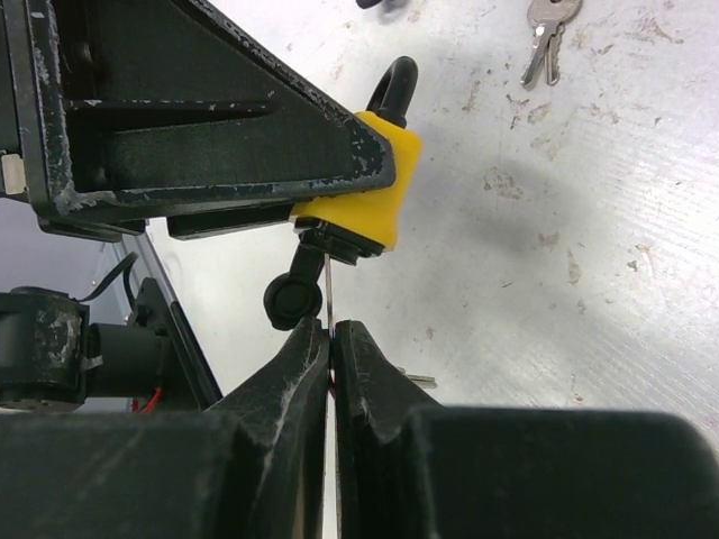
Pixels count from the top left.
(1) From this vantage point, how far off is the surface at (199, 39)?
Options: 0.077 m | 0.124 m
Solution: 0.124 m
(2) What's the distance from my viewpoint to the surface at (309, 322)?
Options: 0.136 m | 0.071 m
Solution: 0.136 m
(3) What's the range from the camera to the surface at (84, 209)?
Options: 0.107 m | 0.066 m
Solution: 0.107 m
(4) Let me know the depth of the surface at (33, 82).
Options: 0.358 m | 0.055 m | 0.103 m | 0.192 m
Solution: 0.103 m
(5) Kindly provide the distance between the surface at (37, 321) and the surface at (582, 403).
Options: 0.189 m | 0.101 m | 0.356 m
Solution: 0.356 m
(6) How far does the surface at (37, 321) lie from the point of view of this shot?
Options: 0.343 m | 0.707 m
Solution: 0.343 m
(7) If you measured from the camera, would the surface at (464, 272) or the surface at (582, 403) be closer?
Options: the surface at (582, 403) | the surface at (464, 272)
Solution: the surface at (582, 403)
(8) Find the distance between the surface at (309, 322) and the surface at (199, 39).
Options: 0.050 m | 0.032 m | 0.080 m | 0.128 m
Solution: 0.080 m
